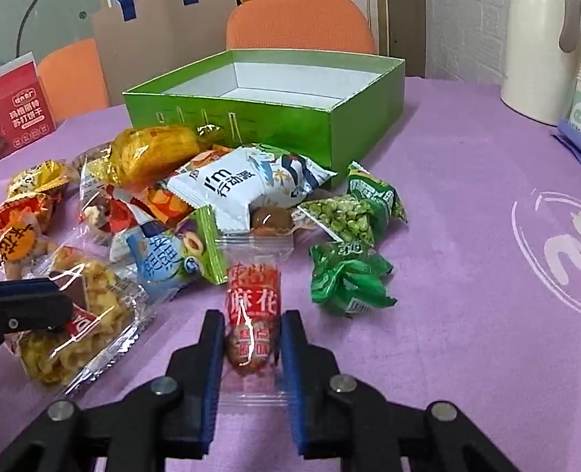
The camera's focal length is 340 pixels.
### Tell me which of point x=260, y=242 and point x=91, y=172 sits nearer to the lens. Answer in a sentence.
It's point x=260, y=242.

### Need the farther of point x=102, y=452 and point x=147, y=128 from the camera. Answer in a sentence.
Point x=147, y=128, it's more distant.

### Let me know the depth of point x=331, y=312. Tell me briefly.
Somewhere near 18.4 cm.

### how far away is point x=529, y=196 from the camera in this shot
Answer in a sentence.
Point x=529, y=196 sits about 25.0 cm away.

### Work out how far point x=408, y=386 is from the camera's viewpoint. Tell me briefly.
About 14.7 cm from the camera.

